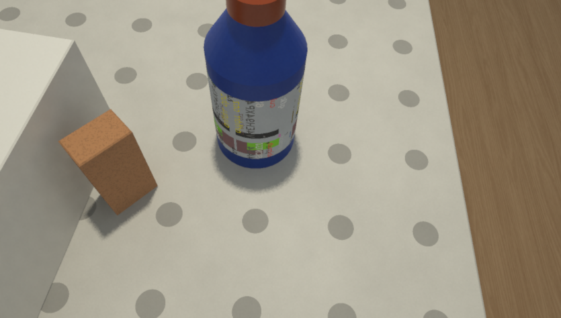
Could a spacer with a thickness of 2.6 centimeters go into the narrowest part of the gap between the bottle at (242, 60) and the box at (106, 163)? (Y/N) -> Y.
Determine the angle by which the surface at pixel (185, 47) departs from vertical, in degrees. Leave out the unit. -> 90
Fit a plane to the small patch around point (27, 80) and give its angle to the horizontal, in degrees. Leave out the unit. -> 0
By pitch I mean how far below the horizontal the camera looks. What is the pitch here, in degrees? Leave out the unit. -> 60
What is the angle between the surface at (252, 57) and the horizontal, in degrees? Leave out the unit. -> 58
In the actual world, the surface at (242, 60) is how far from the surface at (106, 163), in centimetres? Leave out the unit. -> 9.5
